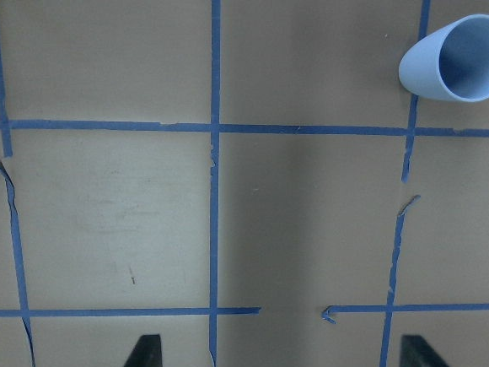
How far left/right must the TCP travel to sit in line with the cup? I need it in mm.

Right by 224 mm

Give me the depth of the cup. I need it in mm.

435 mm

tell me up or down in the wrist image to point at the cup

Up

